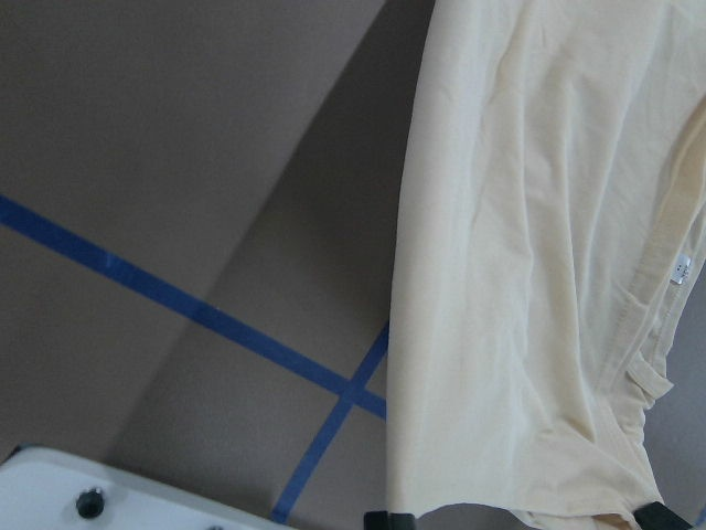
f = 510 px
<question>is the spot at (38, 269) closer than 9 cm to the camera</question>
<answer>No</answer>
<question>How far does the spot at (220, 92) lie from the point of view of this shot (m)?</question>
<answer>Roughly 0.226 m</answer>
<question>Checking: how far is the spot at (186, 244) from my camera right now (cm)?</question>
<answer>Roughly 23.1 cm</answer>
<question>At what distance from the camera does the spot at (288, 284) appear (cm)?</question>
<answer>Roughly 25.4 cm</answer>
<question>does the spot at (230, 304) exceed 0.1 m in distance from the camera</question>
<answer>Yes</answer>
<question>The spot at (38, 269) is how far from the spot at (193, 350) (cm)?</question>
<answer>Roughly 7.2 cm</answer>
